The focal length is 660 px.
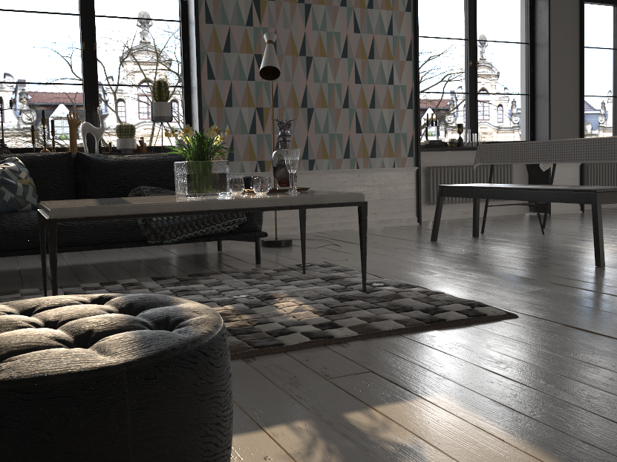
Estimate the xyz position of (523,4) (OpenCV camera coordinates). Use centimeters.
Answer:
(254, -267, 773)

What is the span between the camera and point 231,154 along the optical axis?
19.5ft

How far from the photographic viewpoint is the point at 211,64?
580 centimetres

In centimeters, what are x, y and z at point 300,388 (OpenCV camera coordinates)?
(-2, 46, 193)

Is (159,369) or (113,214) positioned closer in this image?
(159,369)

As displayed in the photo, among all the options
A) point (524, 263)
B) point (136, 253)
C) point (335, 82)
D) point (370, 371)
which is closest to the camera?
point (370, 371)

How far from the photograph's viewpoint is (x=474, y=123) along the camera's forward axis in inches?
289

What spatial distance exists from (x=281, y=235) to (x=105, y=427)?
5089 mm

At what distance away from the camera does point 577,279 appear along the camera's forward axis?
3.56 metres

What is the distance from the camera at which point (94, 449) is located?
1034 millimetres

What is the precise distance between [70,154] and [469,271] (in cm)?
270

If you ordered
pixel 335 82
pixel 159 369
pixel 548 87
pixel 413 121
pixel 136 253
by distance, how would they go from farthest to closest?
pixel 548 87 > pixel 413 121 > pixel 335 82 > pixel 136 253 > pixel 159 369

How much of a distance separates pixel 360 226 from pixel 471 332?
86 cm

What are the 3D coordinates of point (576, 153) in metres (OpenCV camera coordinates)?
(1.93, -0.56, 4.77)

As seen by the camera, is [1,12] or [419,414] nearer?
[419,414]

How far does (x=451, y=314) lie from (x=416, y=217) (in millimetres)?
4195

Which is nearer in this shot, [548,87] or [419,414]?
[419,414]

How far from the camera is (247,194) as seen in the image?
3315 millimetres

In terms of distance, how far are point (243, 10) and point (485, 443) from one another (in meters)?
5.10

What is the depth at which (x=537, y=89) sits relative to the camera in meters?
7.61

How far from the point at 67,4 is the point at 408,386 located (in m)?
36.4

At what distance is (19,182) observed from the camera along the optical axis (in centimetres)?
398

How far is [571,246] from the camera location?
4861mm
